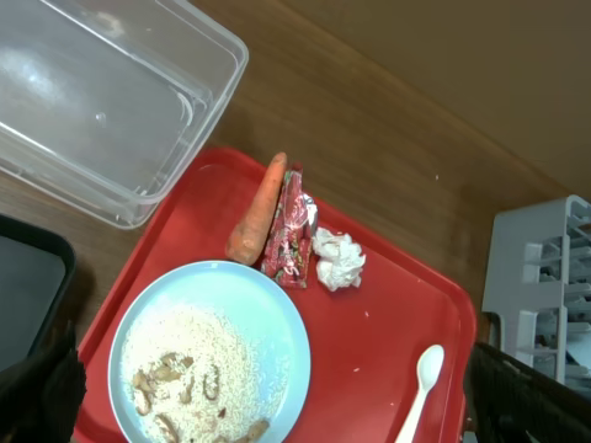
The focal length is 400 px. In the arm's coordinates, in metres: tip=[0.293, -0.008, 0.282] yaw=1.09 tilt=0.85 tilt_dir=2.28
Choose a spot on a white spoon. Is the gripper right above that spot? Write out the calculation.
White spoon: at (430, 361)
Going straight down, the gripper lands at: (144, 356)
Error right in the picture ≈ 0.319 m
Error up in the picture ≈ -0.005 m
Picture right, in the arm's axes = (cos(yaw), sin(yaw)) = (cos(1.09), sin(1.09)) = (0.462, 0.887)
Picture up, in the arm's axes = (-sin(yaw), cos(yaw)) = (-0.887, 0.462)
Move = error right × picture right + error up × picture up = 0.319 × (0.462, 0.887) + (-0.005) × (-0.887, 0.462) = (0.152, 0.281) m
Target = tip + move = (0.293, -0.008) + (0.152, 0.281) = (0.445, 0.273) m
Length of the move = √(0.152² + 0.281²) = 0.319 m
Lined up (within 0.02 m)? 0.319 ≥ 0.02, so no
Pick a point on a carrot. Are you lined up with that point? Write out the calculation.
Carrot: at (250, 233)
Going straight down, the gripper lands at: (144, 356)
Error right in the picture ≈ 0.086 m
Error up in the picture ≈ 0.115 m
Picture right, in the arm's axes = (cos(yaw), sin(yaw)) = (cos(1.09), sin(1.09)) = (0.462, 0.887)
Picture up, in the arm's axes = (-sin(yaw), cos(yaw)) = (-0.887, 0.462)
Move = error right × picture right + error up × picture up = 0.086 × (0.462, 0.887) + 0.115 × (-0.887, 0.462) = (-0.062, 0.129) m
Target = tip + move = (0.293, -0.008) + (-0.062, 0.129) = (0.231, 0.121) m
Length of the move = √((-0.062)² + 0.129²) = 0.143 m
Lined up (within 0.02 m)? 0.143 ≥ 0.02, so no
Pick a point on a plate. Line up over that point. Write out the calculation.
Plate: at (222, 287)
Going straight down, the gripper lands at: (144, 356)
Error right in the picture ≈ 0.068 m
Error up in the picture ≈ 0.065 m
Picture right, in the arm's axes = (cos(yaw), sin(yaw)) = (cos(1.09), sin(1.09)) = (0.462, 0.887)
Picture up, in the arm's axes = (-sin(yaw), cos(yaw)) = (-0.887, 0.462)
Move = error right × picture right + error up × picture up = 0.068 × (0.462, 0.887) + 0.065 × (-0.887, 0.462) = (-0.026, 0.090) m
Target = tip + move = (0.293, -0.008) + (-0.026, 0.090) = (0.267, 0.082) m
Length of the move = √((-0.026)² + 0.090²) = 0.094 m
Lined up already (within 0.02 m)? 0.094 ≥ 0.02, so no
